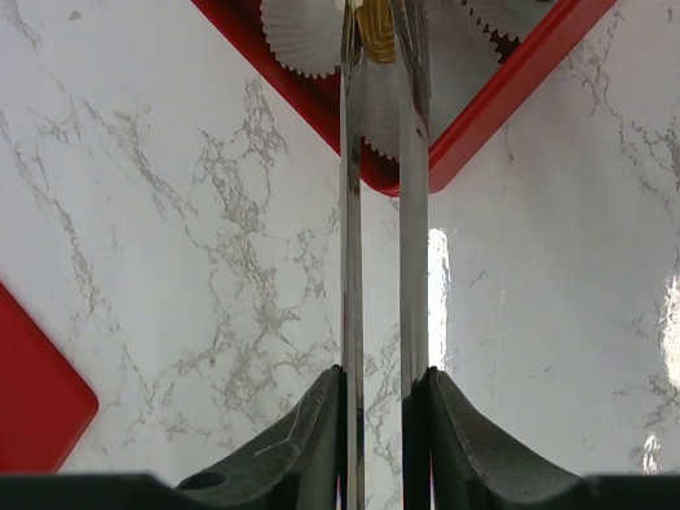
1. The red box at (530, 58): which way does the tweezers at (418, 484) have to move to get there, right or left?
Right.
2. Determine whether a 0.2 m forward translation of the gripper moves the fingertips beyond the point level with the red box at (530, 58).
Yes.
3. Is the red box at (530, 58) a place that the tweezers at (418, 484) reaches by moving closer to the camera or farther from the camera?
Farther.
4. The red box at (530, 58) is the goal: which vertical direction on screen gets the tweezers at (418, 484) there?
Up.
